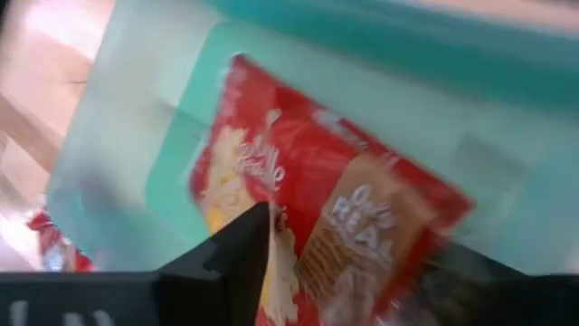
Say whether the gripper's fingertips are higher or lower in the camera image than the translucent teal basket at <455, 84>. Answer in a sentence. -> In the camera image, the gripper's fingertips appear lower than the translucent teal basket at <455, 84>.
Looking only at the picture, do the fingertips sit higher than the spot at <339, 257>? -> Yep.
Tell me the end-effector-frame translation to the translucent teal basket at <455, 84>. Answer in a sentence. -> The fingertips will meet the translucent teal basket at <455, 84> after a gripper-frame move of 3.1 inches right, 1.6 inches up and 2.8 inches forward.
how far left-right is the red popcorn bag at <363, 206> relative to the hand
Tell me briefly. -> From here, 0.7 inches right.
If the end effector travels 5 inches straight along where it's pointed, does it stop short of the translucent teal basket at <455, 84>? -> nope
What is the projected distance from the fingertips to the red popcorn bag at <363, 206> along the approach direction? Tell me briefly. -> Roughly 0.5 inches.
